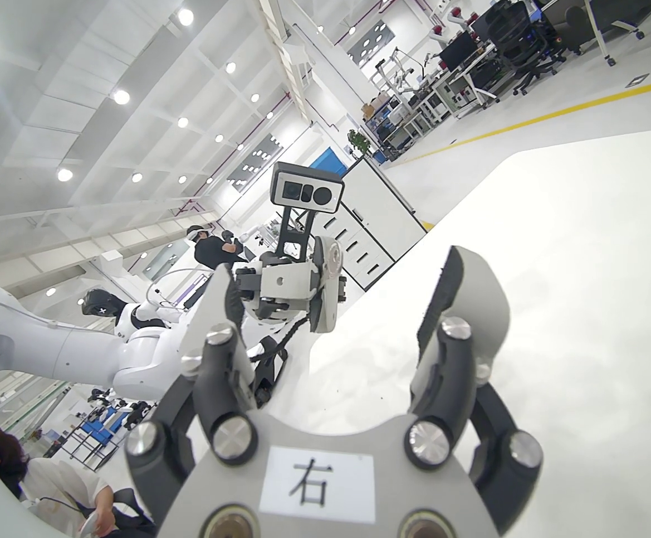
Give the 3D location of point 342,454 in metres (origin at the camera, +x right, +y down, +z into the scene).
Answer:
(0.004, 0.038, 0.055)

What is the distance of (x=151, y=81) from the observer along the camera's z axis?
3134 mm

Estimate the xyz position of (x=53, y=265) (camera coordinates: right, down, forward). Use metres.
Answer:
(-4.023, -0.047, 3.562)

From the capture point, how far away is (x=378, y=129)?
521.3 centimetres

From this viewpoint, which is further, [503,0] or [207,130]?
[207,130]

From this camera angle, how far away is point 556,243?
0.936 feet

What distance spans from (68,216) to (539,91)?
6.49 metres

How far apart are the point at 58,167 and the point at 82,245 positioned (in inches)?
62.96

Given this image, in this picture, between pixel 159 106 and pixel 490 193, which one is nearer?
pixel 490 193

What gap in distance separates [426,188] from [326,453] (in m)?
3.62

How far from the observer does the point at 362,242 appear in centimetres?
232.2

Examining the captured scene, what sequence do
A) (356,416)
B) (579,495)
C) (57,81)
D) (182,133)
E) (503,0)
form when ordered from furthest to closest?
(182,133) > (503,0) > (57,81) > (356,416) > (579,495)

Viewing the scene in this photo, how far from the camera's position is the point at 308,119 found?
5.35m

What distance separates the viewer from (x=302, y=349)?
2550mm

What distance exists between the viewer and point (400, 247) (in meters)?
2.33

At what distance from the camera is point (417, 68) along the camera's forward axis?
512.8 cm

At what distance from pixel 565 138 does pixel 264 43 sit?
472.7 cm

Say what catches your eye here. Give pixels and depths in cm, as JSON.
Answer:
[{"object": "white sticker", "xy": [318, 481], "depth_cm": 5.1}]
